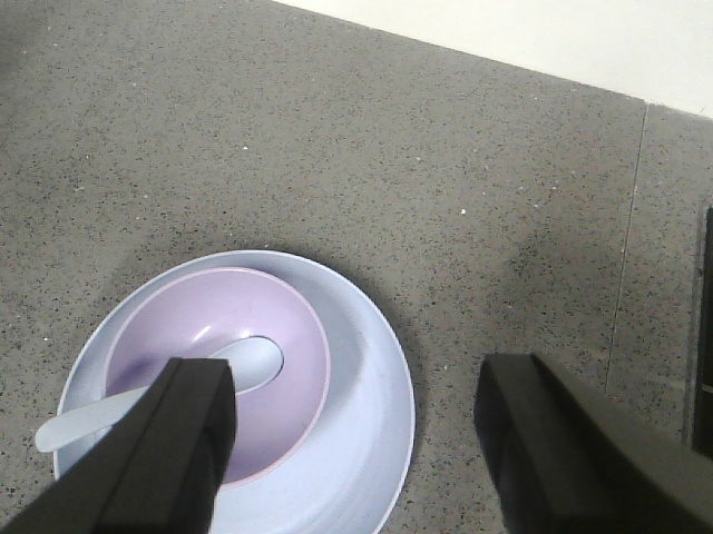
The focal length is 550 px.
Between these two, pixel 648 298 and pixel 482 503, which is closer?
pixel 482 503

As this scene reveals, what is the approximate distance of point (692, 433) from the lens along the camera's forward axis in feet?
1.252

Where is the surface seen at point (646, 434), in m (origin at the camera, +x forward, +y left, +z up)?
(0.082, -0.043, -0.027)

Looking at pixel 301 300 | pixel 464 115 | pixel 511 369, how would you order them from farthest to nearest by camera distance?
1. pixel 464 115
2. pixel 301 300
3. pixel 511 369

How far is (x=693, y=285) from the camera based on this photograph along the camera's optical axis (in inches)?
17.20

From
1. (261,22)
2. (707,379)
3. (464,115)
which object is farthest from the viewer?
(261,22)

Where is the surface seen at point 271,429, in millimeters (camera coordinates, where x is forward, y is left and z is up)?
(350, 53, -114)

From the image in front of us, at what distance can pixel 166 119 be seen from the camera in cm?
49.7

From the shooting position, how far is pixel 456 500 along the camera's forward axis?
0.359 metres

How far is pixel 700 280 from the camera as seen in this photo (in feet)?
1.439

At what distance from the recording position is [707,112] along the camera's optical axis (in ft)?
1.689

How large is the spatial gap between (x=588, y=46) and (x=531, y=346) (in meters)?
0.282

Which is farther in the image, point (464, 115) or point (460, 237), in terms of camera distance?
point (464, 115)

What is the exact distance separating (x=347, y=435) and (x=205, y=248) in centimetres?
18.2

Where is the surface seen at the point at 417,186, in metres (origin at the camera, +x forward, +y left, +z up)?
(0.472, -0.053, 0.055)

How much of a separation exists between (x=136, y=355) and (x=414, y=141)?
11.46 inches

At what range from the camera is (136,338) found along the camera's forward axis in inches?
13.90

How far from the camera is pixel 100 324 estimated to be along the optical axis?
1.207 feet

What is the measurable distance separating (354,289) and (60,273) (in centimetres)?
22.5

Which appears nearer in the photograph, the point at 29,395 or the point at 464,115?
the point at 29,395

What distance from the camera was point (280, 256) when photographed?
398 millimetres

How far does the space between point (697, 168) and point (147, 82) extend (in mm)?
505

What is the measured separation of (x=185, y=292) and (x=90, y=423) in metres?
0.098
